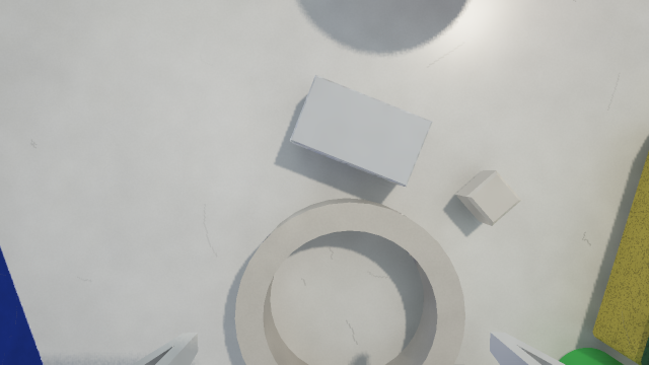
Is it the case that the block seen at (360, 131) is closer to the camera than the surface at (464, 335)? (yes/no)
=> Yes.
Checking: how far is the surface at (341, 18) from my camera right now? Answer in inches. Just the number.
=> 8
At what distance from the camera does the surface at (373, 215) appear? Answer in inches. Just the number.
=> 7
What depth would a depth sensor at the camera report for the surface at (575, 282)? Answer in inches. Just the number.
=> 8
More than 5.5 inches between the camera and the surface at (382, 336)? (yes/no)
=> Yes.
